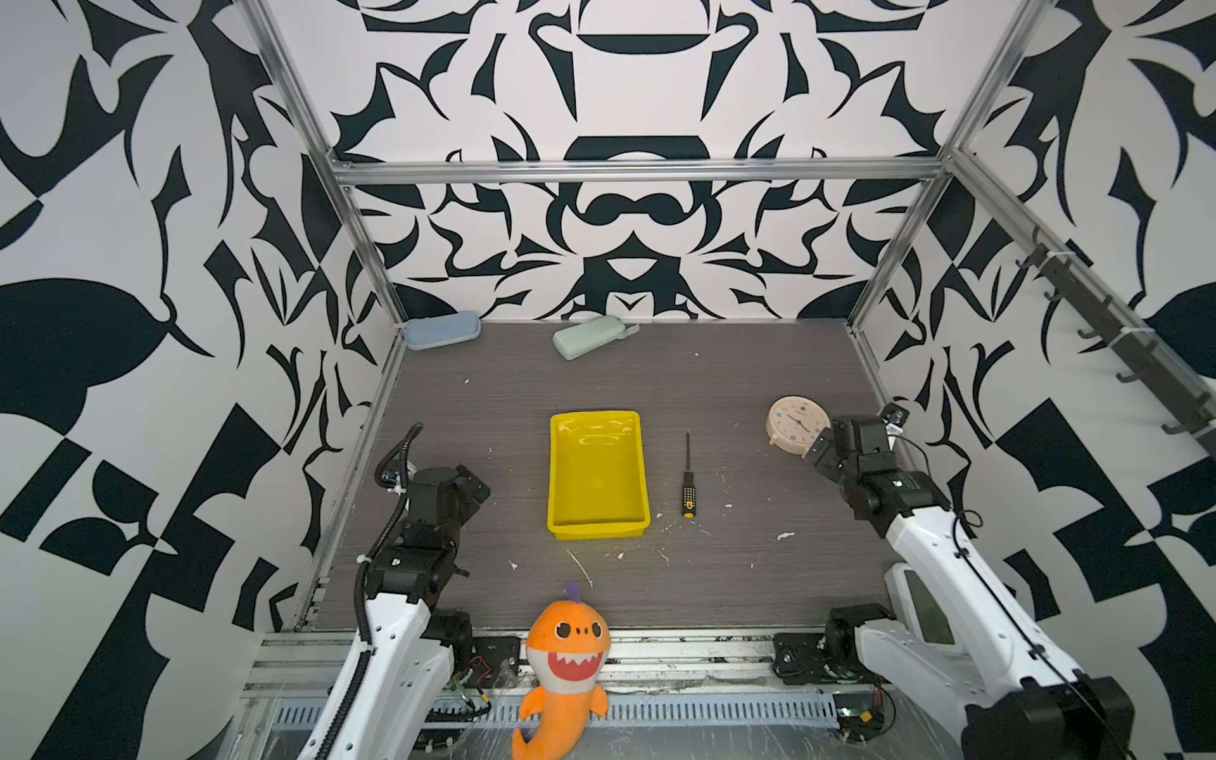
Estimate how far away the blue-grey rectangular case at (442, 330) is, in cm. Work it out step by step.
Real span ≈ 18.1 cm
Edge pixels: (405, 336), (480, 323)
Apparent span = √((480 − 405)² + (336 − 323)²) = 76 px
Focal length ≈ 480 px
Depth = focal length × real span ÷ apparent span = 480 × 18.1 ÷ 76 = 114.3 cm
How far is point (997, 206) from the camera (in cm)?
79.7
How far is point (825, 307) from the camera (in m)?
1.243
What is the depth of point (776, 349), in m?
1.223
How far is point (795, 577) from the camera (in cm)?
83.9
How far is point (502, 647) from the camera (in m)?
0.760
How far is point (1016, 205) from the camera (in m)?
0.783
